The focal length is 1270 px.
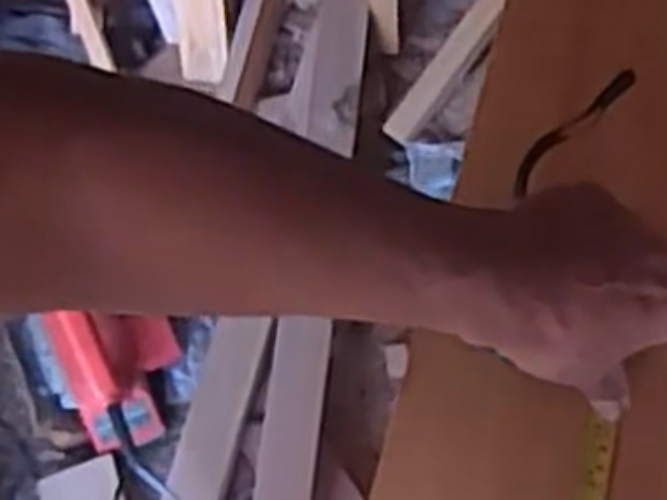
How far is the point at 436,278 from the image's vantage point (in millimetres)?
493

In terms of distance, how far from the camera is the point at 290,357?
144.8 centimetres

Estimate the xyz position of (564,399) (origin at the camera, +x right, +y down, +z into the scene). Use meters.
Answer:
(0.118, 0.076, 0.641)

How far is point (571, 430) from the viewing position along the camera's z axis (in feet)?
2.087

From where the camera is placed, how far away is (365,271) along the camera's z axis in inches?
18.70

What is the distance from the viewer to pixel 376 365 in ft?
4.641

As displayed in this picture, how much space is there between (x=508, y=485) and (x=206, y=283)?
25.1 centimetres

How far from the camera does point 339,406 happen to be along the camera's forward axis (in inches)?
55.01

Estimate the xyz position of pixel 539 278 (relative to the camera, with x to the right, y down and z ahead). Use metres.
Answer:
(0.087, 0.012, 0.525)

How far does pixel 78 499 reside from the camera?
1.382m

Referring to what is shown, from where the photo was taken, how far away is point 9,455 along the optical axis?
1.435m

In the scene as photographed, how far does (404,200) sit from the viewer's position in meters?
0.495

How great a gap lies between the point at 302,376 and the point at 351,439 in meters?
0.119

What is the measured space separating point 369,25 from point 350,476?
592 millimetres

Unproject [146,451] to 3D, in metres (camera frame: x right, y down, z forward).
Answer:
(-0.201, 0.219, 1.397)
